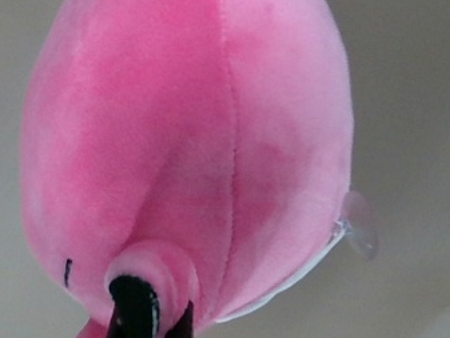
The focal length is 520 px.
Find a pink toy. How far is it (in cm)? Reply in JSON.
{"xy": [188, 130], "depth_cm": 15.6}
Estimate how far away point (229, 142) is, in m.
0.16
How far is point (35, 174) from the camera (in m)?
0.17
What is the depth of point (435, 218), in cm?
54.6
